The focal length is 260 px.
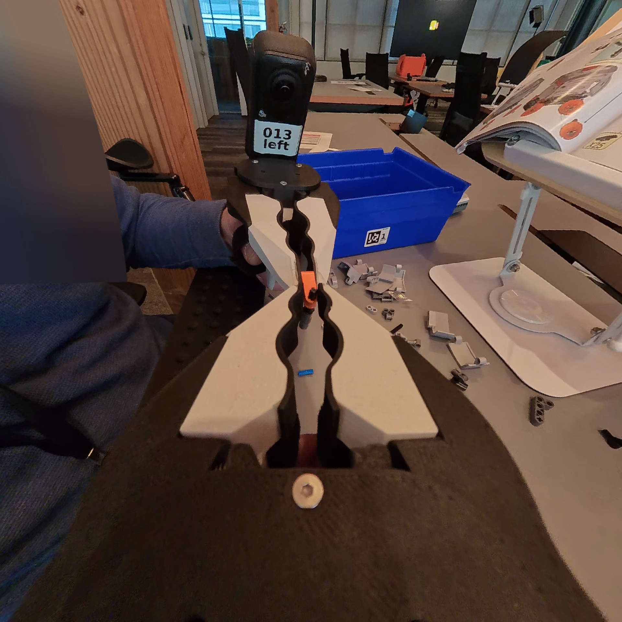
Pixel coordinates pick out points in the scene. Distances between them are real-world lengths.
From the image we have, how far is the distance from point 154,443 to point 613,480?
0.343 meters

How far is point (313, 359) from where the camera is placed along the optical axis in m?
0.292

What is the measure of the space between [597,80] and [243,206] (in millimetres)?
327

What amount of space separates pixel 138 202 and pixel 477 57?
2.668 metres

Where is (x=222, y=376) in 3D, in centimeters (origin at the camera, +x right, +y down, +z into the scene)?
(-2.6, 2.0, 7.8)

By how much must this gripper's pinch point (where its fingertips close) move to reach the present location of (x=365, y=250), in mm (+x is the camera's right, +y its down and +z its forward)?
(90, -85, 282)

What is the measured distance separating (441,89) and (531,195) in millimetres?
4543

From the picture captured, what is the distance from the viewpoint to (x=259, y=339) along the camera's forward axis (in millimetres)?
92

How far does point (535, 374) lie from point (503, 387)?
0.041m

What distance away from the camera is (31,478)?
0.185 meters

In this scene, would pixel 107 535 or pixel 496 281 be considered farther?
pixel 496 281

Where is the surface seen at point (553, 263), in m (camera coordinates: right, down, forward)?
(0.404, -0.079, 0.434)

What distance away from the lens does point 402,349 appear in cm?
8.9

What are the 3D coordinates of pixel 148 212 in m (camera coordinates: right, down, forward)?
(-0.222, -0.134, 0.356)

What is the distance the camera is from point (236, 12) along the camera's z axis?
4517 millimetres

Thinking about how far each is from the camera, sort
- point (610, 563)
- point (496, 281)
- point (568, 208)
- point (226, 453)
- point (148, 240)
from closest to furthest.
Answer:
point (226, 453) < point (610, 563) < point (148, 240) < point (496, 281) < point (568, 208)

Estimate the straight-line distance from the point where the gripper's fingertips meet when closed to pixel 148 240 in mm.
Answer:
314

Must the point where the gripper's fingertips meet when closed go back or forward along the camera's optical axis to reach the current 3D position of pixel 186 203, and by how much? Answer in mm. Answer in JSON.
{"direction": "forward", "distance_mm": 198}

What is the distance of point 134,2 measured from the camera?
416 mm

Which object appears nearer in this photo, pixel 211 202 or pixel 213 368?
pixel 213 368

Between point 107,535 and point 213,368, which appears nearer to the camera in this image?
point 107,535

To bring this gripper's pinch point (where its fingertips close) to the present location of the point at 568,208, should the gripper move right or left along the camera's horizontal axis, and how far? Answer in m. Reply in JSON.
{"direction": "right", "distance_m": 0.583}

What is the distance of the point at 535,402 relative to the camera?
254 millimetres

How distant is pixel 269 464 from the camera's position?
0.707ft

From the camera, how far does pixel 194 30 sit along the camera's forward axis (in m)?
4.138

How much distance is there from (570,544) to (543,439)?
7.5 cm

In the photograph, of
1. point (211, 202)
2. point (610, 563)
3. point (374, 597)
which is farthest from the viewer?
point (211, 202)
